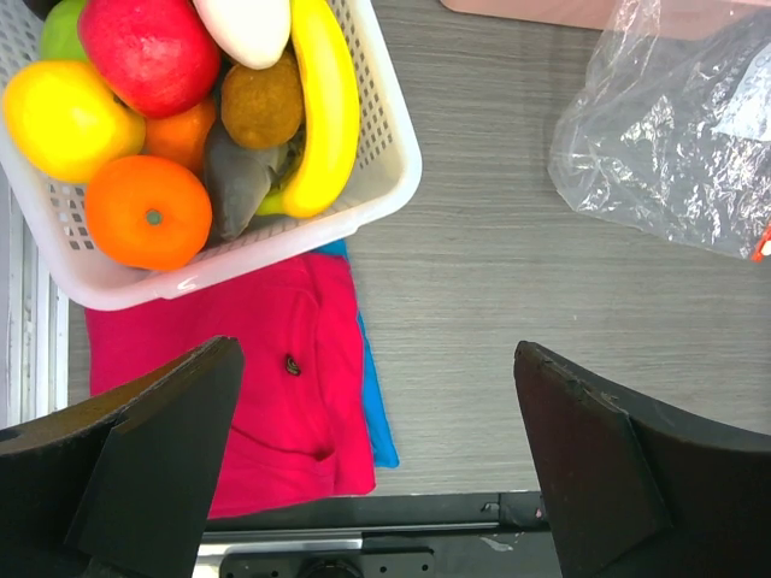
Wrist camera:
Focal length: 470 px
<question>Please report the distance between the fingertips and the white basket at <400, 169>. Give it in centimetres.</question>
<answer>roughly 21.9 centimetres</answer>
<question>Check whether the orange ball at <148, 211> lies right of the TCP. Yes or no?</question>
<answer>no</answer>
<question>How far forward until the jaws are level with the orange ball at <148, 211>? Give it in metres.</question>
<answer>roughly 0.139 metres</answer>
